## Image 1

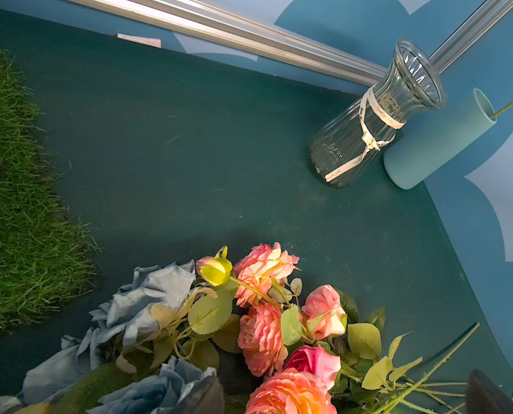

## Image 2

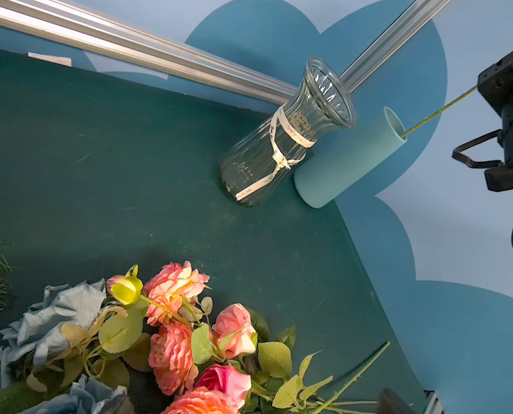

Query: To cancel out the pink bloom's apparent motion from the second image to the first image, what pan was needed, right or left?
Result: right
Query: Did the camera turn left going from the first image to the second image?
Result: no
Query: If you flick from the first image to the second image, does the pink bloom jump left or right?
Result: left
